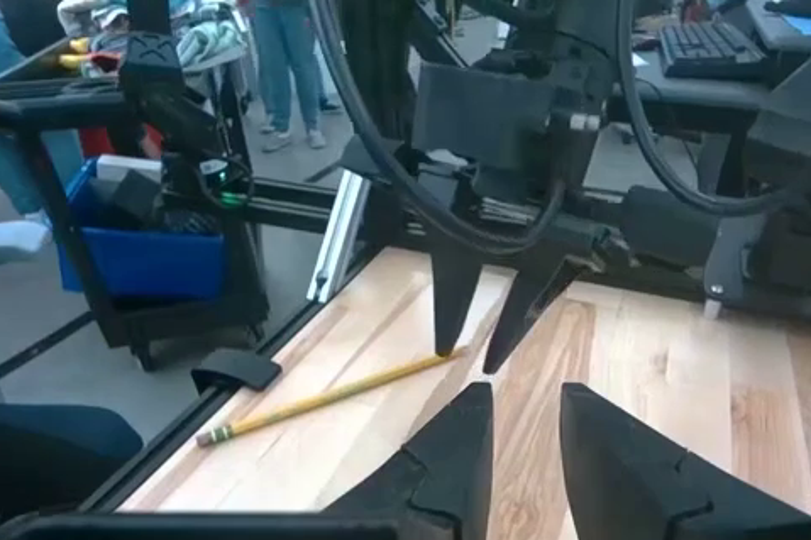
The forward distance from the fingertips along the tool axis to the yellow pencil is 19.7 centimetres.
The vertical component of the yellow pencil's offset from the gripper axis, in the wrist image, is 13.8 centimetres down.
The yellow pencil is positioned to the gripper's left.
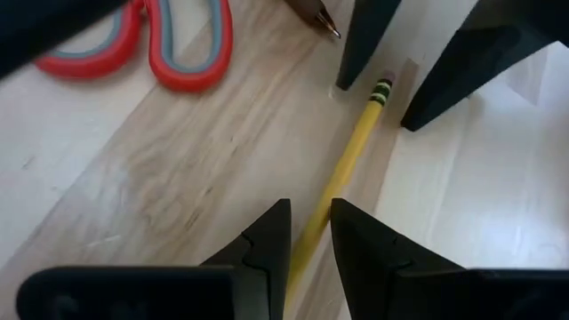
The vertical component of the yellow pencil's offset from the gripper axis, in the wrist image, is 1.1 centimetres down.
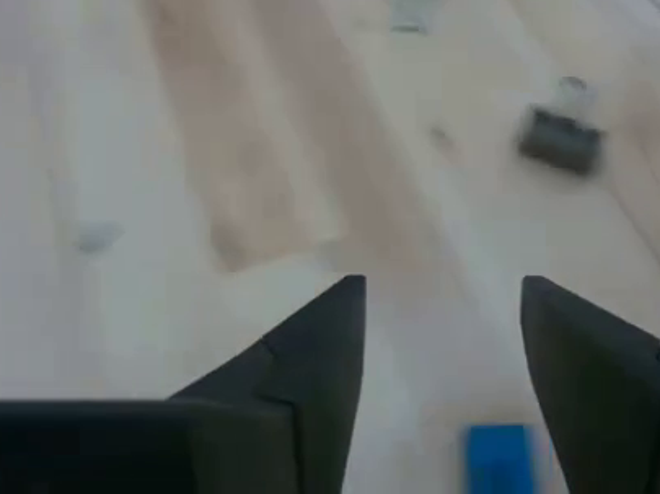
The vertical component of the blue eraser's offset from the gripper axis, in the wrist image, is 8.0 centimetres down.
